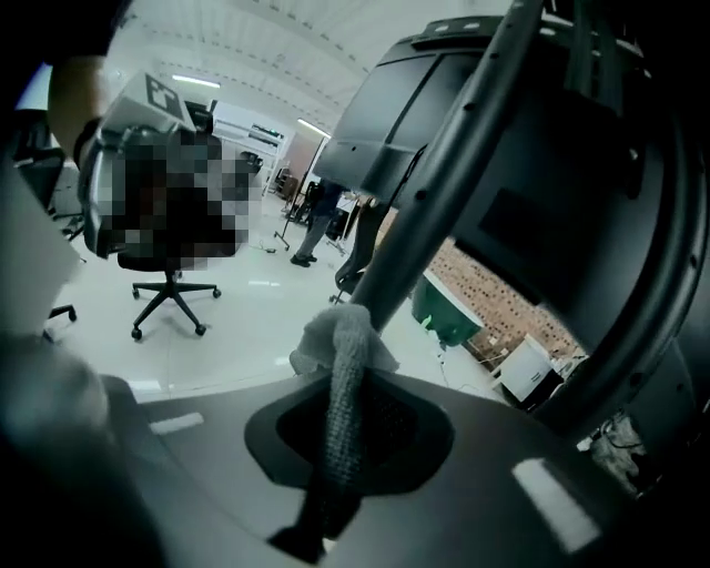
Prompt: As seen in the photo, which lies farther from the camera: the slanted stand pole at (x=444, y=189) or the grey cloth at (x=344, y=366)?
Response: slanted stand pole

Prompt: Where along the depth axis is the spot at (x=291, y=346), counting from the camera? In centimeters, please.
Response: 110

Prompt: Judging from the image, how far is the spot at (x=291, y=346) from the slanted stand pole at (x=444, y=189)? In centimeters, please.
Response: 123

